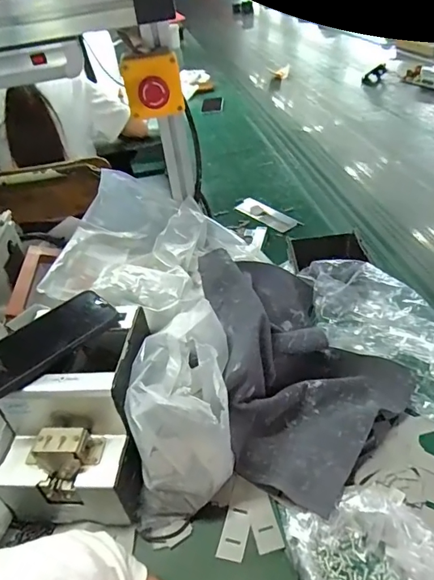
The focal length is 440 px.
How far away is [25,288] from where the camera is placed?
579 millimetres

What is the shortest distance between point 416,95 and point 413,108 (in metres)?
0.122

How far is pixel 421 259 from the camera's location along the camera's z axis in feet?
2.568

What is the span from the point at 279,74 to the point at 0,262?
5.995ft

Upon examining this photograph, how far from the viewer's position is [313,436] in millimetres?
487

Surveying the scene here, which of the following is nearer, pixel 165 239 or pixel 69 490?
pixel 69 490

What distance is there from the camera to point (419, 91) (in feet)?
5.427

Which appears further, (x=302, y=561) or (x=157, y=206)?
(x=157, y=206)

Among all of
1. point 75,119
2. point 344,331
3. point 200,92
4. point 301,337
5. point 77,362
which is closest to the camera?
point 77,362

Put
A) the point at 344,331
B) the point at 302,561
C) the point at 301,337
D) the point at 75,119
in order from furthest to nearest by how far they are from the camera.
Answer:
the point at 75,119
the point at 344,331
the point at 301,337
the point at 302,561

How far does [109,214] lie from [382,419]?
0.493 meters

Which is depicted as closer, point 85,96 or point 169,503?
point 169,503

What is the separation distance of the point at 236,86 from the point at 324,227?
121.0 cm

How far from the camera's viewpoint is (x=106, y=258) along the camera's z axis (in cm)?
65.4

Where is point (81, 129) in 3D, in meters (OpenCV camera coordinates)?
(-0.408, -0.483, 1.325)

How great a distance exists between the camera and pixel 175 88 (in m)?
0.567

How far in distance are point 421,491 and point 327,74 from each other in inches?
75.81

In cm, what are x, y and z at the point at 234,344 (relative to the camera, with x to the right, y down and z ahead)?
(2.0, 6.2, 50.1)

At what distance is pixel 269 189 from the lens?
1.049 m

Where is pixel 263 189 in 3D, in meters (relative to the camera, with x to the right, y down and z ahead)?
(0.112, -0.241, 1.056)

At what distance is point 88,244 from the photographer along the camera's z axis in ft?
2.130

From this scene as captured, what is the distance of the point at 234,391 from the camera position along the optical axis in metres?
0.467

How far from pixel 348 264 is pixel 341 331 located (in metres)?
0.097
